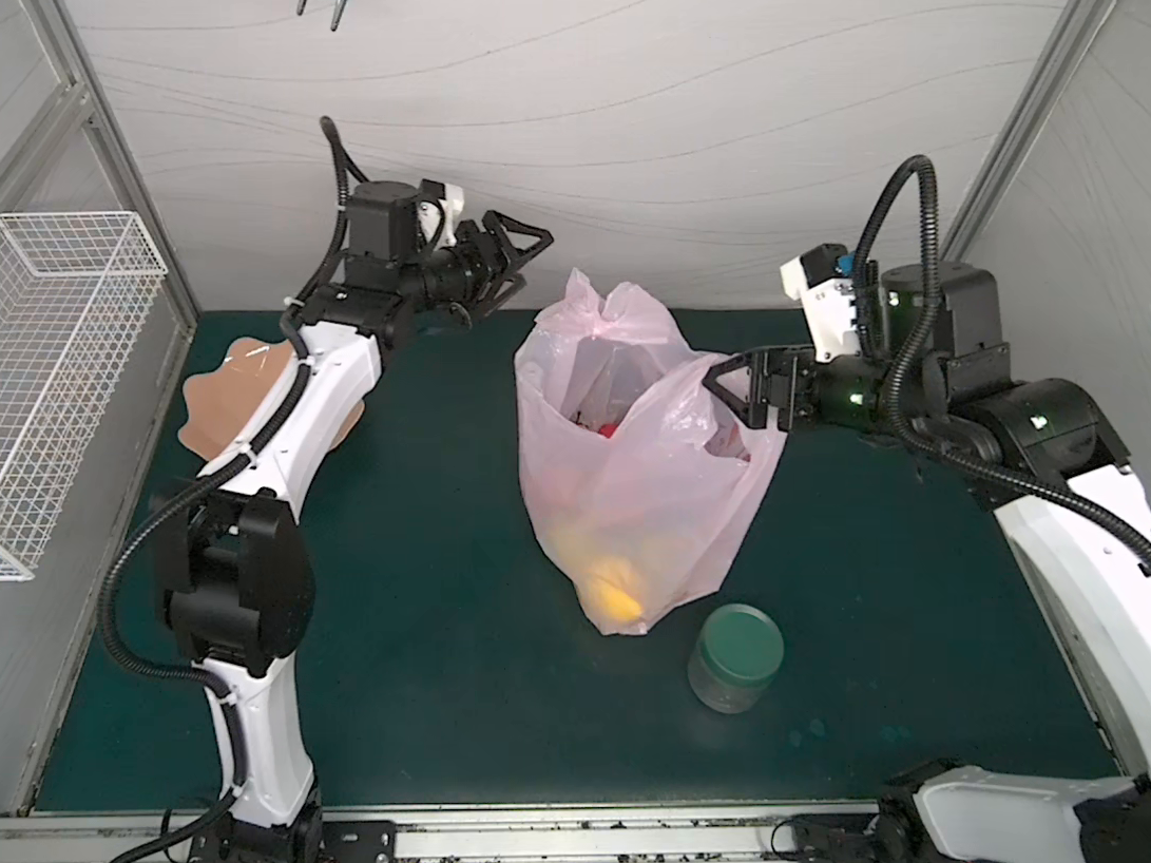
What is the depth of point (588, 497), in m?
0.810
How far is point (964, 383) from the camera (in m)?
0.504
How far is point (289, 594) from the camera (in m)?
0.524
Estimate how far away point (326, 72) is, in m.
0.964
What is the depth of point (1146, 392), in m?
0.833
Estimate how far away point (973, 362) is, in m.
0.502
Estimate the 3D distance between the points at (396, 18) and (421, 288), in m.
0.368
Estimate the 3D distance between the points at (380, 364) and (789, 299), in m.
0.346
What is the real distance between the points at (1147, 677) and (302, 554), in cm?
50.8
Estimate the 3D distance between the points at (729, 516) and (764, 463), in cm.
7.3
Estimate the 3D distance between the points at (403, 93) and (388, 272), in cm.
39.7
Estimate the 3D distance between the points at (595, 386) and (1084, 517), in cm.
63.6
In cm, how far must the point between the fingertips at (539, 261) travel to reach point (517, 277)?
3.8
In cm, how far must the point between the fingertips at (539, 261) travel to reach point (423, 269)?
15.3
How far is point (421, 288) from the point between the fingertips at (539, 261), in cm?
16.1
